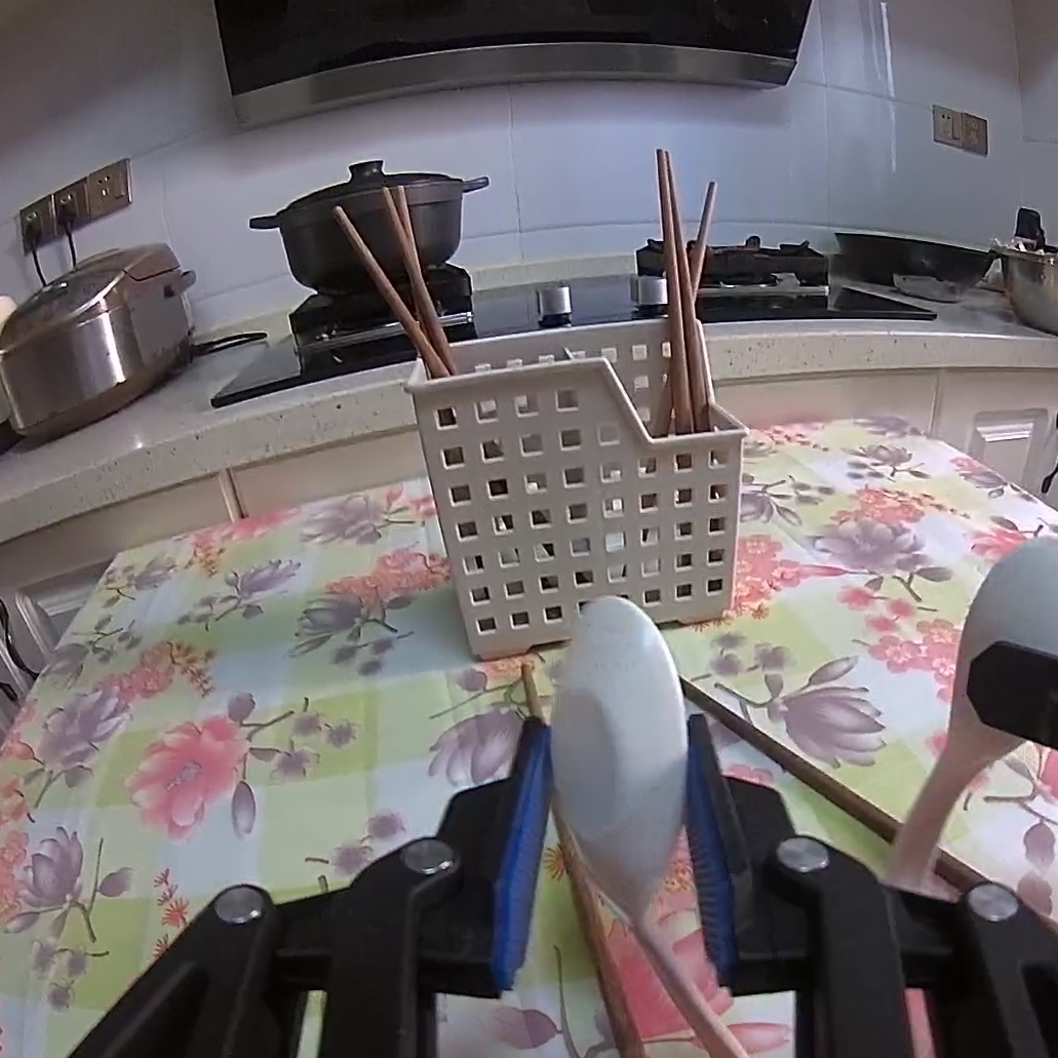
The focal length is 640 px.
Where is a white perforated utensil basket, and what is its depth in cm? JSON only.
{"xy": [579, 503], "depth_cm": 28.7}
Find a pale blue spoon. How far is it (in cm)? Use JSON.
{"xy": [620, 749], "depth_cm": 10.9}
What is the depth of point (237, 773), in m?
0.260
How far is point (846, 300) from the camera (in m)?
0.715
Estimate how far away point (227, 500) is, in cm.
49.3
